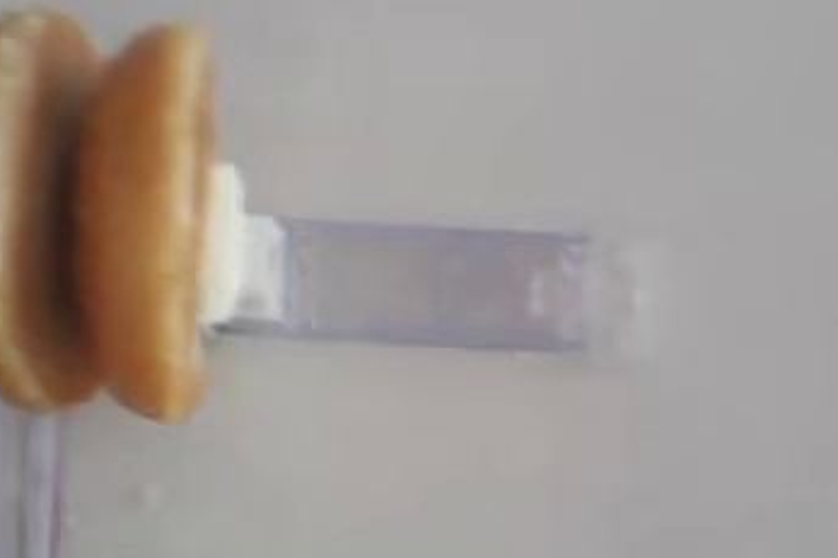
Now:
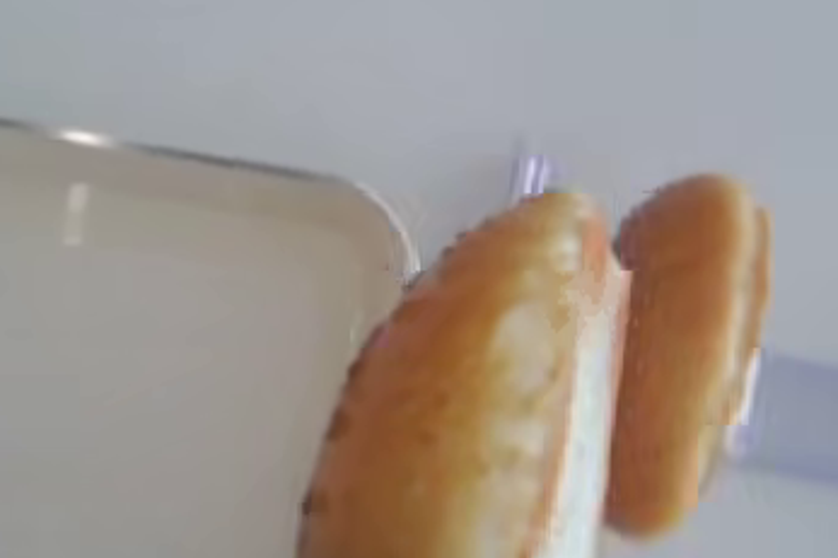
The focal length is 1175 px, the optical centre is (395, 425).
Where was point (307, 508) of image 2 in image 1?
moved
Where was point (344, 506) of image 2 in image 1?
moved
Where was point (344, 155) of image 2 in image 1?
out of view
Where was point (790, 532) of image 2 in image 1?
[360, 390]
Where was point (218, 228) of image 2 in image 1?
out of view
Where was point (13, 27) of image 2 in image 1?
out of view
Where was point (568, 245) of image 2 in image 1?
moved
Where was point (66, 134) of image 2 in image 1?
out of view
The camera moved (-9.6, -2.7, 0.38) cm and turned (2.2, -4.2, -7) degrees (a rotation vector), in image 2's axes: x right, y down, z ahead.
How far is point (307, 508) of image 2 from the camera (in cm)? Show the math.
In image 1: it moved, so can't triangulate
Depth ≈ 12.2 cm
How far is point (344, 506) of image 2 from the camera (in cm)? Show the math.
In image 1: it moved, so can't triangulate
Depth ≈ 11.4 cm
